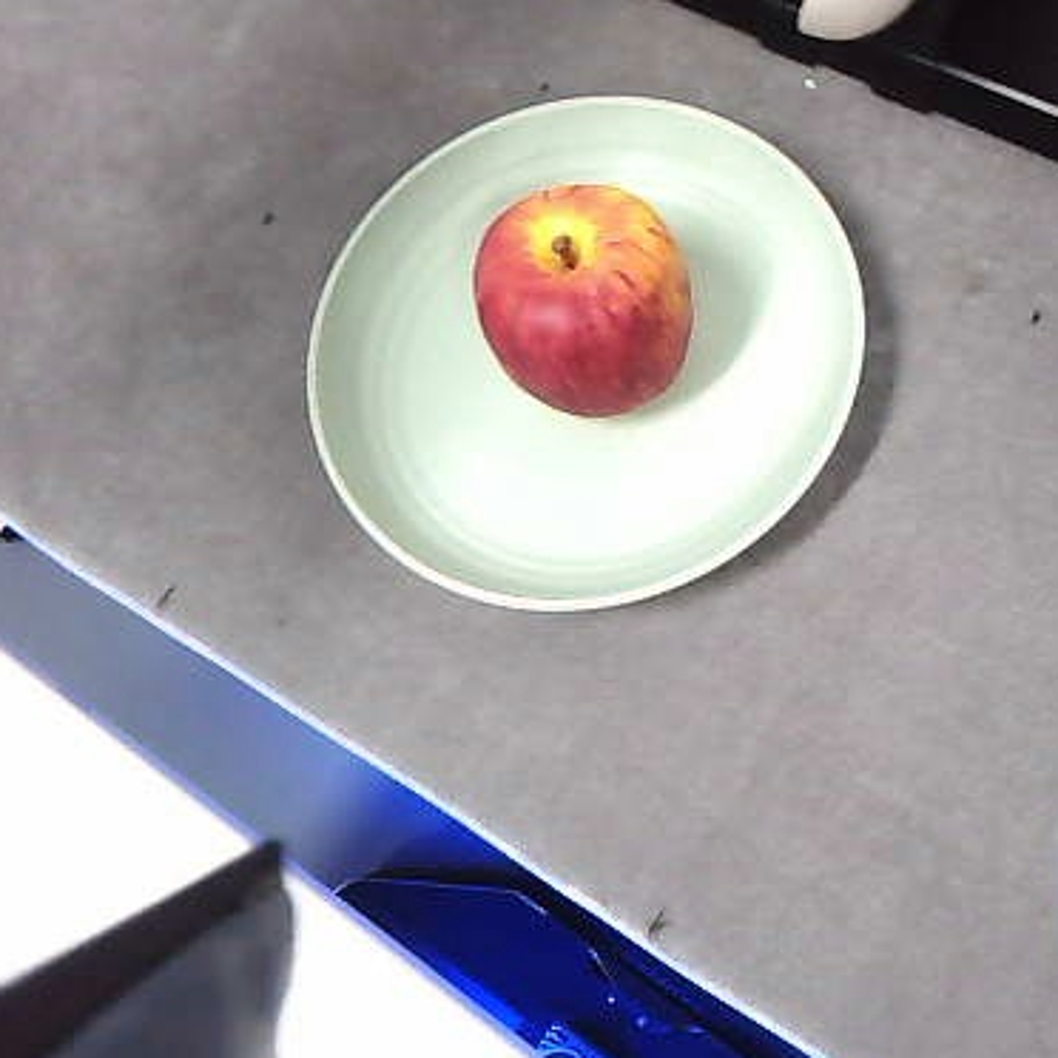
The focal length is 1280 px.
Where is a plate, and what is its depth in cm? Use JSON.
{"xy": [467, 482], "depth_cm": 46.2}
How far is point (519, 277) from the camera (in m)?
0.407
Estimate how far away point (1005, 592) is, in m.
0.431
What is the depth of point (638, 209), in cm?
41.4
